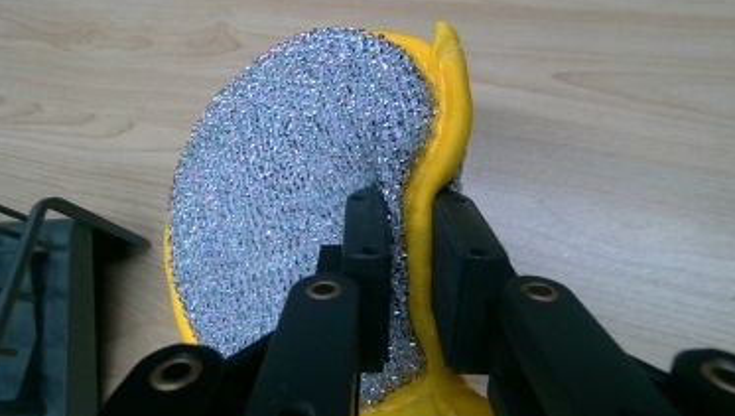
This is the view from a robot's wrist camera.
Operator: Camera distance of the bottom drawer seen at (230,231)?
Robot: Not in the image.
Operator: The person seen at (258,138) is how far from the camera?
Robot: Not in this picture.
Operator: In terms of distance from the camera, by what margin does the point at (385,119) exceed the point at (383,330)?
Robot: 0.030 meters.
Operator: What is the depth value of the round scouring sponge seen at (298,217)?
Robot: 0.119 meters.
